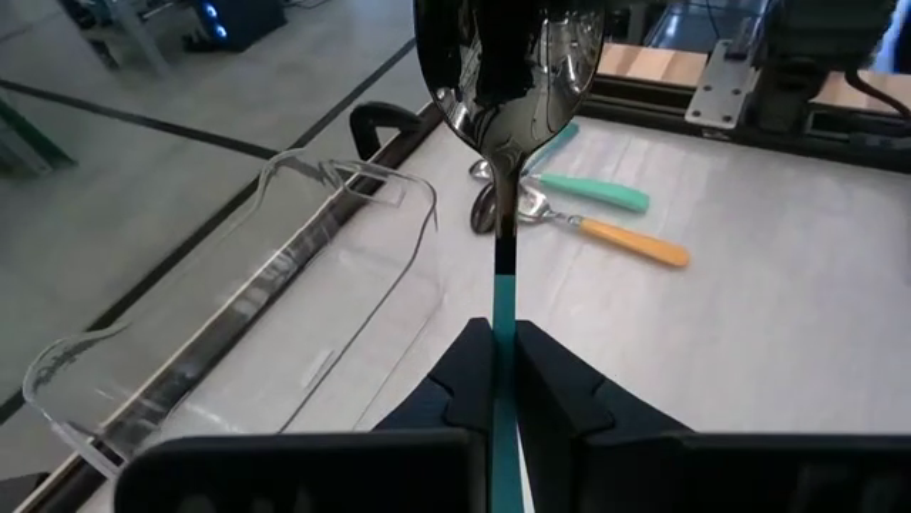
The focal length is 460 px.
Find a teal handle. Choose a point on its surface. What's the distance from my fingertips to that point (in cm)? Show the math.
Where the fingertips would meet: pixel (502, 341), depth ≈ 11.0 cm
Teal handle: pixel (612, 193), depth ≈ 46.0 cm
Forward = object depth − fingertip depth = 46.0 − 11.0 = 35.0 cm
Right of the fingertips ≈ 14.3 cm
Down from the fingertips ≈ -8.7 cm
Straight-line distance = √(forward² + right² + down²) = √(35.0² + 14.3² + (-8.7)²) = 38.8 cm
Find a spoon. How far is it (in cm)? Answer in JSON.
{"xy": [507, 50], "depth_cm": 9.0}
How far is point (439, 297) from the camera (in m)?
0.422
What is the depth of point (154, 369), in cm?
40.9
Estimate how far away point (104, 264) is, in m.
1.690
